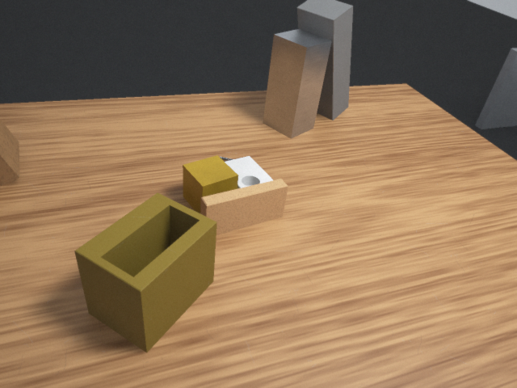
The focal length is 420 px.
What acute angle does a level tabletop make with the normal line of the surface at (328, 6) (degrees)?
71°
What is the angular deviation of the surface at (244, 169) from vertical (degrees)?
90°
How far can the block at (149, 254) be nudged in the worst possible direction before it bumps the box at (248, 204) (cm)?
3.3 centimeters
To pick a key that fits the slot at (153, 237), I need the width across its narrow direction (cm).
2.6 centimeters
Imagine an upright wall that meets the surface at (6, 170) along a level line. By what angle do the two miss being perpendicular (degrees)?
90°
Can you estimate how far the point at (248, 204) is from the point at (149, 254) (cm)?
9.9 centimeters
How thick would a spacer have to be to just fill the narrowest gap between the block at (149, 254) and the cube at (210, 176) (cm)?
5.3 centimeters
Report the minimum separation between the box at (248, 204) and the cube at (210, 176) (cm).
1.4 centimeters
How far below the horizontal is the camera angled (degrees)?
37°
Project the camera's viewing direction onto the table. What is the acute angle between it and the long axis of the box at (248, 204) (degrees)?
57°
